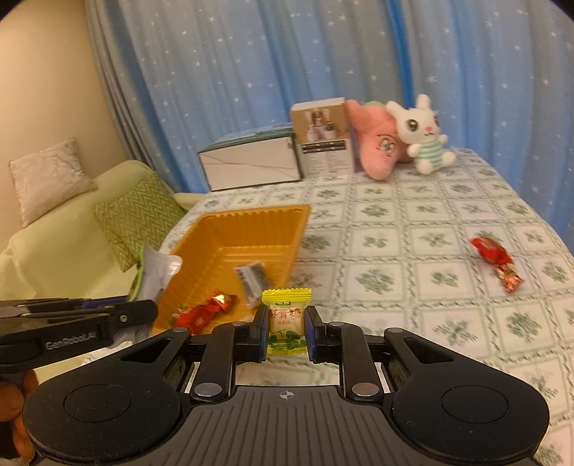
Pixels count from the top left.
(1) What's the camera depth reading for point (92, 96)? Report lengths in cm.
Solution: 113.1 centimeters.
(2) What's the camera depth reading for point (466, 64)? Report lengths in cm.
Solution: 50.8 centimeters.
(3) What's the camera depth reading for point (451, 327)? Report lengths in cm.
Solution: 25.9 centimeters.
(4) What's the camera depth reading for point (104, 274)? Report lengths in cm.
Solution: 114.8 centimeters.
